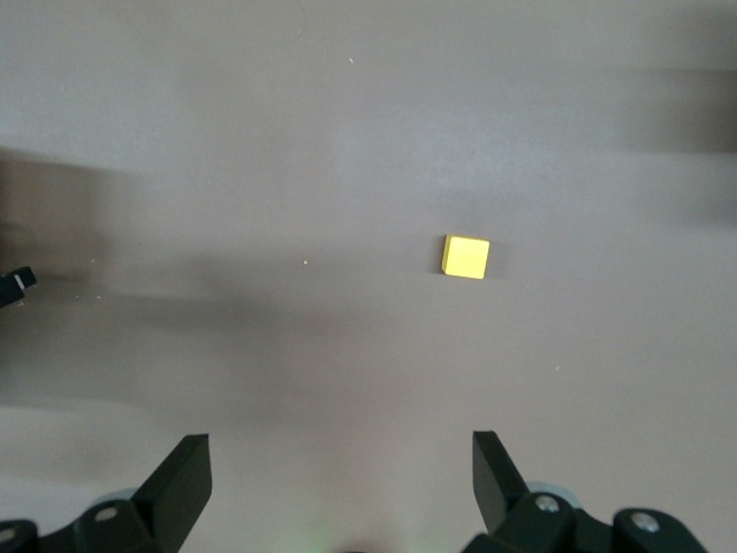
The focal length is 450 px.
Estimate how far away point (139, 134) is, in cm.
61.2
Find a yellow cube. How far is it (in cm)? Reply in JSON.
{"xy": [465, 256], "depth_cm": 57.3}
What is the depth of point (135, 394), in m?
0.682
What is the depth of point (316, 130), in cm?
60.0
